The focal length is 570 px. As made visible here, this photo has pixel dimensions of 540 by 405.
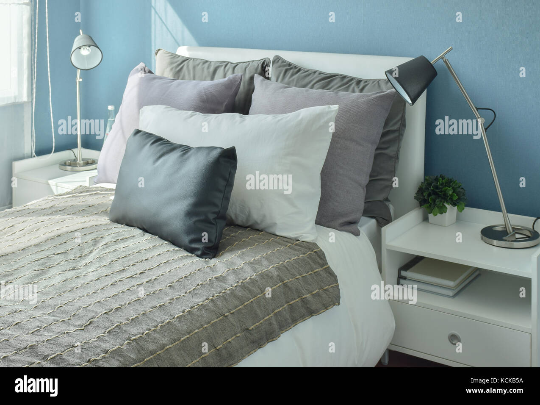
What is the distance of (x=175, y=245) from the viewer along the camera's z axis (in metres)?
1.69

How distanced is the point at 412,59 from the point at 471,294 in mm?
822

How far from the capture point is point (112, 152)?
2.35 m

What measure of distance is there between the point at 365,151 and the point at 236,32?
1068mm

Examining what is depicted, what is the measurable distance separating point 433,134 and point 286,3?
862mm

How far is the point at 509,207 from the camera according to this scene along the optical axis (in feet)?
7.00

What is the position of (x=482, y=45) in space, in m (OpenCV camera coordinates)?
(0.76, -0.56, 2.07)

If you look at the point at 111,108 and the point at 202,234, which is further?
the point at 111,108

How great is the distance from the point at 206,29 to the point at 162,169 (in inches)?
50.1

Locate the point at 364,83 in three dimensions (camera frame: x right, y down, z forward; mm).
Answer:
(343, -433, 2098)

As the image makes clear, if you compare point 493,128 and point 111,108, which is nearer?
point 493,128

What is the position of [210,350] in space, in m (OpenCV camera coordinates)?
(-0.13, 0.33, 1.30)

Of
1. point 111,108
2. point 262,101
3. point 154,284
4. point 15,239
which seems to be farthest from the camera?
point 111,108

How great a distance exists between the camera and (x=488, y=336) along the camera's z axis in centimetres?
181

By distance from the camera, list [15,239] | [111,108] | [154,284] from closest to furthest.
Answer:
[154,284] < [15,239] < [111,108]

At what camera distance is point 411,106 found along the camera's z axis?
7.03 ft

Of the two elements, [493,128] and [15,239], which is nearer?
[15,239]

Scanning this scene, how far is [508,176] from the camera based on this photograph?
2.11 m

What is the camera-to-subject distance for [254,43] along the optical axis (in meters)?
2.63

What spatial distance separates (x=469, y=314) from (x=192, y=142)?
1.05 metres

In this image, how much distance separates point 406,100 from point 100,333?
1181 mm

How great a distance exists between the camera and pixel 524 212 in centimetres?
210

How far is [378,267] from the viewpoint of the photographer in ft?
6.52
